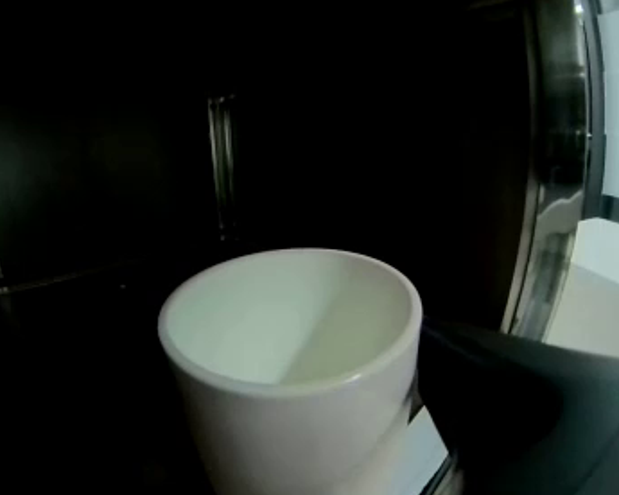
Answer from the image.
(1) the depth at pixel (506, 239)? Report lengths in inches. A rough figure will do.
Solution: 6 in.
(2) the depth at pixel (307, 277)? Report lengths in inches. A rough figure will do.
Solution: 5 in.
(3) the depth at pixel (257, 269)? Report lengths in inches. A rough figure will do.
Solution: 4 in.
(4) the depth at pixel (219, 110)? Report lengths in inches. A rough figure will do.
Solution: 15 in.
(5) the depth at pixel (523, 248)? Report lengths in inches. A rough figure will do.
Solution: 6 in.
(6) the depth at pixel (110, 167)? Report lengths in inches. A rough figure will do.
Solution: 12 in.
